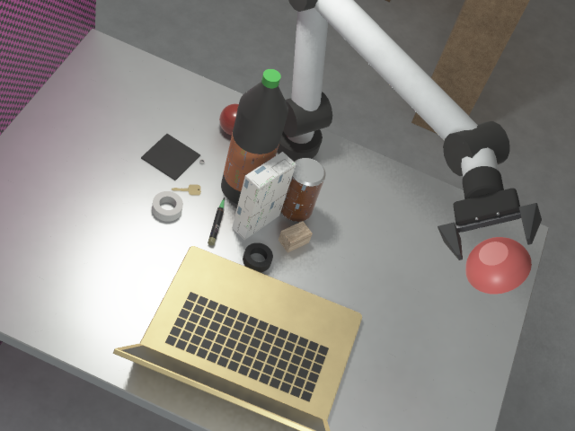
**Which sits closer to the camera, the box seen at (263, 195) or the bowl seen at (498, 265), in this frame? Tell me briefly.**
The bowl is closer.

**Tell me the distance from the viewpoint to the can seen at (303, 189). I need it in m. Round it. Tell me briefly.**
1.7 m from the camera.

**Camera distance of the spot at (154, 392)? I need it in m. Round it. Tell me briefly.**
The depth is 1.5 m.

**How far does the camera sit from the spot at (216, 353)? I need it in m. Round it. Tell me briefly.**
The depth is 1.5 m.

